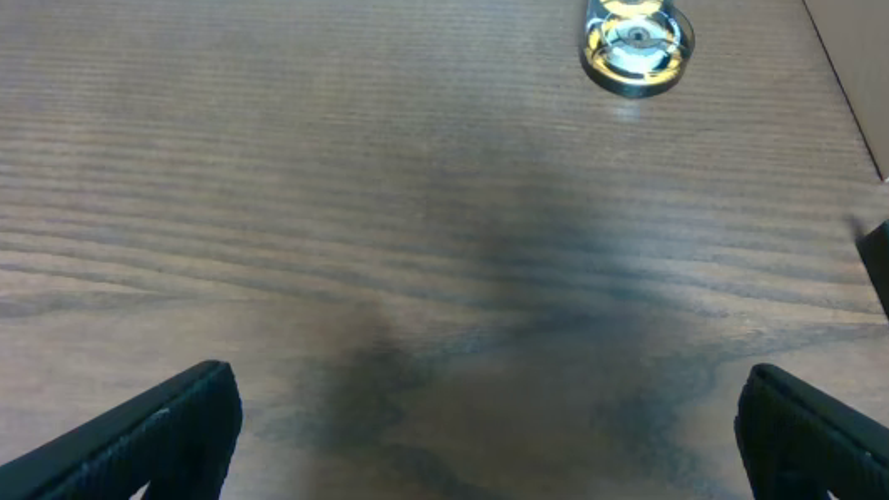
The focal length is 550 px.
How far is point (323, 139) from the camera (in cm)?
22.3
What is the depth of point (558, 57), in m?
0.242
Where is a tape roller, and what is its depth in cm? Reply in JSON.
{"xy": [637, 45], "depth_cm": 22.7}
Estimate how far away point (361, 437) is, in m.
0.168
